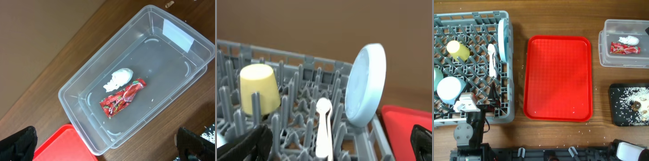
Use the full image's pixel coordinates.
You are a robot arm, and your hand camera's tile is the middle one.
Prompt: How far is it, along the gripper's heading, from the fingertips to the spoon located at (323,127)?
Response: 5.9 inches

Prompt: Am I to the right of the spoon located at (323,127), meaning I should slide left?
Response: yes

